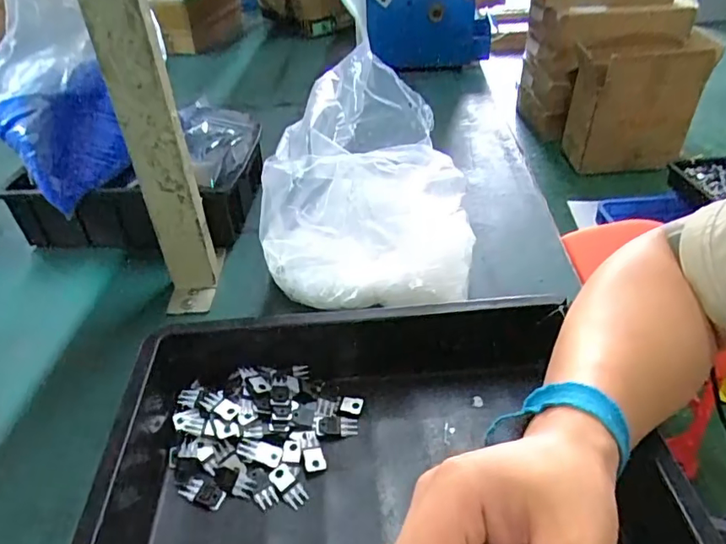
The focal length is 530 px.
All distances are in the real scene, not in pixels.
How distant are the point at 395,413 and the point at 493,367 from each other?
10.2 centimetres

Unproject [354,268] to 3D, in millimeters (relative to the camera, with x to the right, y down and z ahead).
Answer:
(-8, -4, 506)

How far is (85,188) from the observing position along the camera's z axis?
0.63m

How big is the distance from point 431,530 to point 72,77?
64.2 cm

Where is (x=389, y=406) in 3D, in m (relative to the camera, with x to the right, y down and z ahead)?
(0.023, 0.117, 0.462)

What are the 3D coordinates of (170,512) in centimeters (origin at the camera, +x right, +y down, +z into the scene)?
(-14.1, 17.6, 39.0)

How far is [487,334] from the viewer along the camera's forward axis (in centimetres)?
46.7

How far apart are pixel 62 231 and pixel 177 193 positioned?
0.797ft

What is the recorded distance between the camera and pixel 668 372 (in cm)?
33.3

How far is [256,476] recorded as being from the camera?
40.9 cm

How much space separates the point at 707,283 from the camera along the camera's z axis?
1.146ft

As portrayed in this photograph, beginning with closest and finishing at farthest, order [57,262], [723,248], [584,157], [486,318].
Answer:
[723,248], [486,318], [57,262], [584,157]

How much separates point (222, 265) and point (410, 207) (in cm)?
28.3

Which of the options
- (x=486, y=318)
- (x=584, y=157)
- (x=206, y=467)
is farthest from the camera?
(x=584, y=157)

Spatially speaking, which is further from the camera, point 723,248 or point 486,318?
point 486,318

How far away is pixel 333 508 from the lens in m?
0.39

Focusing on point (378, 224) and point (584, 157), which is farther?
point (584, 157)

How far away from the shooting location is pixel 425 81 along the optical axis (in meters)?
1.18

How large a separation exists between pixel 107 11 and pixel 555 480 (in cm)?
45.9

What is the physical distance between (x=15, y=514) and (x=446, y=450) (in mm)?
328

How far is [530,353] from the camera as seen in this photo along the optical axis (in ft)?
1.57

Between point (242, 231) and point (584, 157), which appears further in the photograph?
point (584, 157)

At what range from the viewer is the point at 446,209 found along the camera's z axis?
51.8 cm
